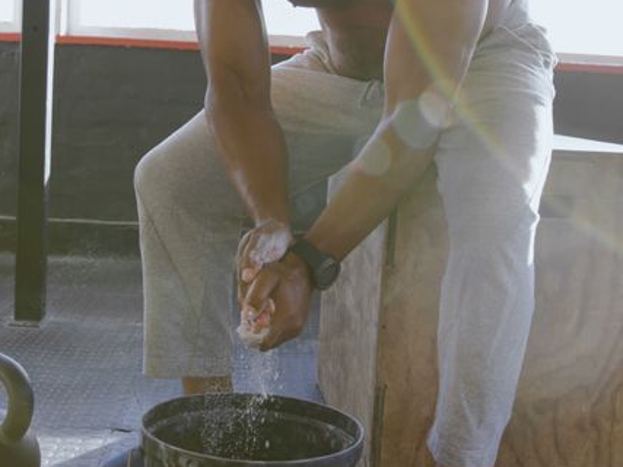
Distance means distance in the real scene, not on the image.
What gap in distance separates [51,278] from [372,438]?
86.4 inches

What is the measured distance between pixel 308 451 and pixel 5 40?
302 centimetres

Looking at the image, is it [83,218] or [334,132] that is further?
[83,218]

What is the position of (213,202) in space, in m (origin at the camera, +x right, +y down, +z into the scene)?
(-0.16, -0.05, 1.49)

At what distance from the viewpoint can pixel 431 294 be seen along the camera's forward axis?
58.1 inches

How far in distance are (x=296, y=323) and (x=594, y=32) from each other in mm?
3217

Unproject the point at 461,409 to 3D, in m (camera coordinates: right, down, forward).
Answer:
(0.19, 0.23, 1.19)

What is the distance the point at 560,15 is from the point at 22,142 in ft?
7.52

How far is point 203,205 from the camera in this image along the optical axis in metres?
1.48

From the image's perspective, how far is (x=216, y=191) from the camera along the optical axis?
1.49 meters

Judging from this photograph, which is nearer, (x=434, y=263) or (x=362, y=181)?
(x=362, y=181)

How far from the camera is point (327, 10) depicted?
5.12 feet

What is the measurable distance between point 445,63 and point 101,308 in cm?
205

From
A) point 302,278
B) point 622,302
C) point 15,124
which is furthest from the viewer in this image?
point 15,124

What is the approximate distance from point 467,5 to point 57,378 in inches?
56.9

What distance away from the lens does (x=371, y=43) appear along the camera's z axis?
1.54m

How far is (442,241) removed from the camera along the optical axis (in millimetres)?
1452

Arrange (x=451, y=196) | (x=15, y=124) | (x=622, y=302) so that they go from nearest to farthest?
(x=451, y=196)
(x=622, y=302)
(x=15, y=124)

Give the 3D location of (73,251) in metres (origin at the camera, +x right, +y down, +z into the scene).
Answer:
(-1.00, 0.08, 3.81)

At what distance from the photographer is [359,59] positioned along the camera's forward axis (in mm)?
1581

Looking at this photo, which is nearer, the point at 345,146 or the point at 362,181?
the point at 362,181

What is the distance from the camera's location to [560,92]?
152 inches

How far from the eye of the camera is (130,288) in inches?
131
